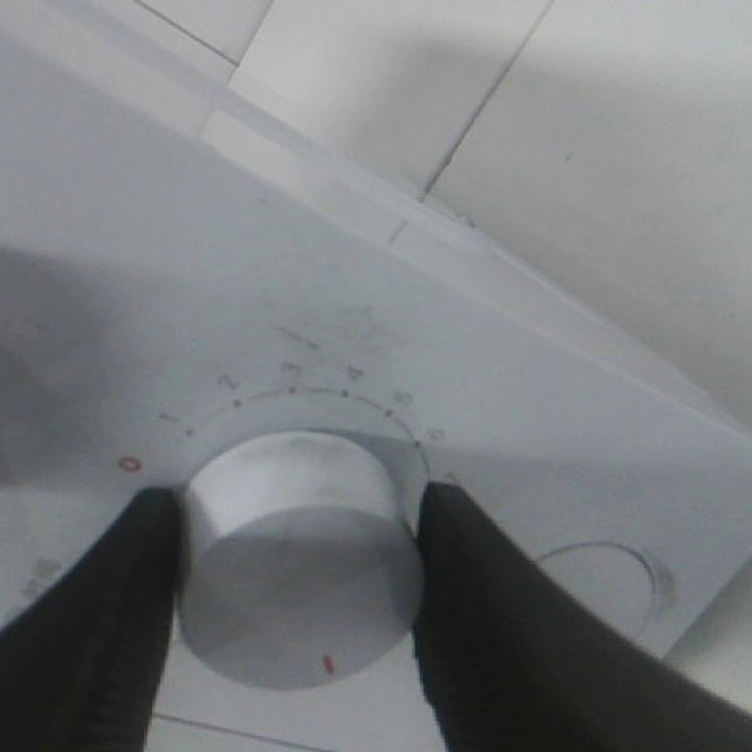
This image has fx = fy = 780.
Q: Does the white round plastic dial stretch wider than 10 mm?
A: Yep.
